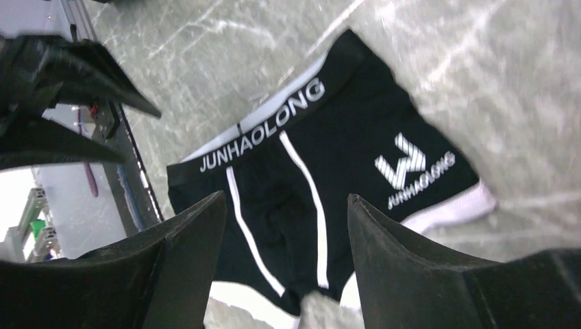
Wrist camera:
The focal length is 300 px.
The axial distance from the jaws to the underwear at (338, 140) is 10.1 centimeters.
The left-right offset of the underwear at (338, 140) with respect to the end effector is 4.2 centimeters to the right.
